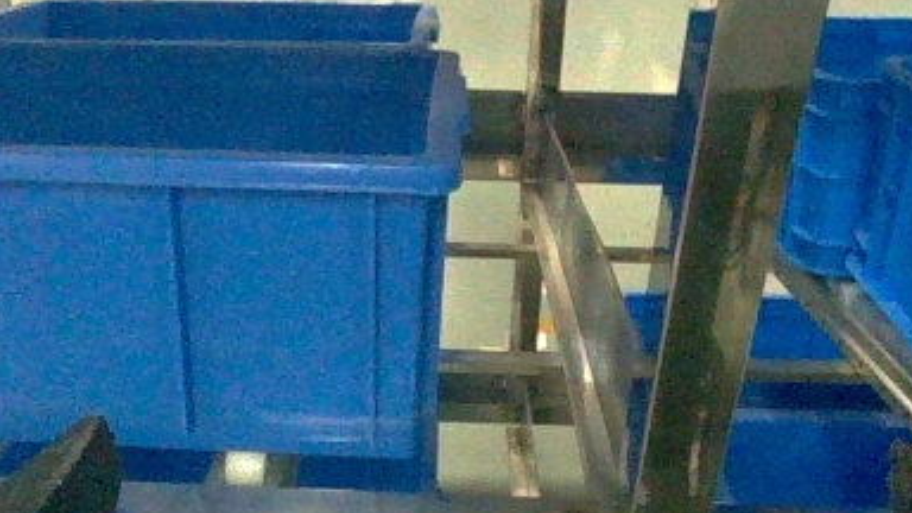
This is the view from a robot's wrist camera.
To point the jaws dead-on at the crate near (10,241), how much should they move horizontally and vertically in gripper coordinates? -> Left: 0.218m and down: 0.185m.
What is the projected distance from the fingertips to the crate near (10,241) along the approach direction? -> Around 0.329m.
